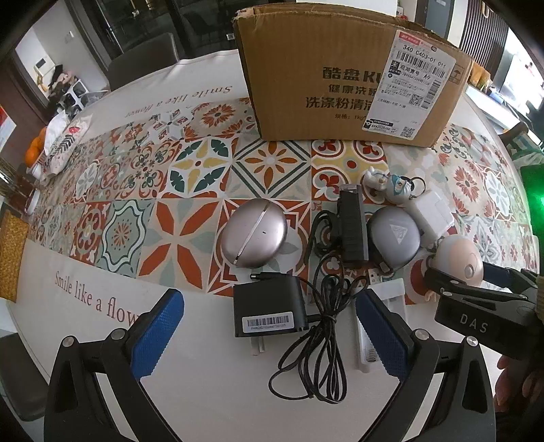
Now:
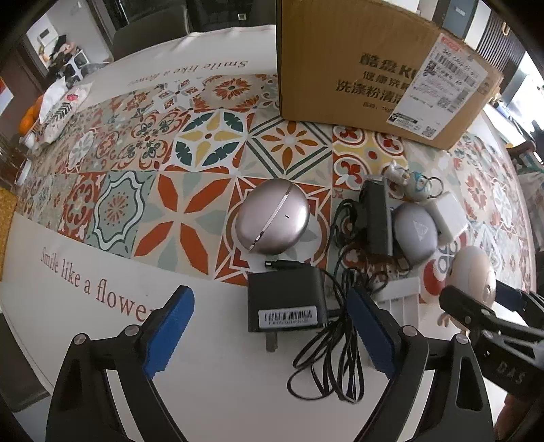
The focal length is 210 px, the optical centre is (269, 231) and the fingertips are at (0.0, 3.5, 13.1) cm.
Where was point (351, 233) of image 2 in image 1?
[329, 242]
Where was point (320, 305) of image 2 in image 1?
[296, 311]
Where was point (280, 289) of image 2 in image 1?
[260, 298]
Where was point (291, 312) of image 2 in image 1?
[270, 318]
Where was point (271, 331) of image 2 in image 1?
[256, 336]
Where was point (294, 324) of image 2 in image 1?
[273, 329]
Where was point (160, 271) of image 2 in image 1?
[161, 288]
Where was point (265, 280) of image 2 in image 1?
[246, 290]
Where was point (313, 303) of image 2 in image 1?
[290, 309]
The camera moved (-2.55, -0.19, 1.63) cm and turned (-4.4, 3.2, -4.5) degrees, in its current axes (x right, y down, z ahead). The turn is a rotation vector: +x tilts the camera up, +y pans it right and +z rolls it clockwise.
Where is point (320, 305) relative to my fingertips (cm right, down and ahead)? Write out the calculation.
Match in image 1: (296, 311)
Lens distortion: small
Corrected for the turn = (296, 311) rotated by (4.4, -3.2, 4.5) degrees = (278, 294)
Shift in x = 278 - 320 = -42 px
Pixels from centre = 278 - 269 = 9 px
Depth = (focal length * move right - pixels from centre * move ahead) / shift = (210 * (-2.55) - 9 * 1.63) / (-42) = (-535.5 - 14.67) / (-42) = -550.17 / (-42) = 13.1 cm
Right of the camera ~ 3.4 cm
Down from the camera ~ 5.0 cm
Offset = (right, down, depth) - fingertips = (3.4, 5.0, 13.1) - (0.0, 3.5, 13.1) = (3.4, 1.5, 0.0) cm
If I closed now, would that point be between the fingertips? maybe
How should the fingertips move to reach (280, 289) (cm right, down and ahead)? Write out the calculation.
Match in image 1: (260, 298)
Lens distortion: small
Corrected for the turn = (260, 298) rotated by (4.4, -3.2, 4.5) degrees = (244, 280)
Shift in x = 244 - 280 = -36 px
Pixels from centre = 244 - 269 = -25 px
Depth = (focal length * move right - pixels from centre * move ahead) / shift = (210 * (-2.55) - (-25) * 1.63) / (-36) = (-535.5 - (-40.75)) / (-36) = -494.75 / (-36) = 13.7 cm
Right of the camera ~ 0.7 cm
Down from the camera ~ 4.0 cm
Offset = (right, down, depth) - fingertips = (0.7, 4.0, 13.7) - (0.0, 3.5, 13.1) = (0.7, 0.5, 0.6) cm
If I closed now, would that point be between the fingertips? maybe
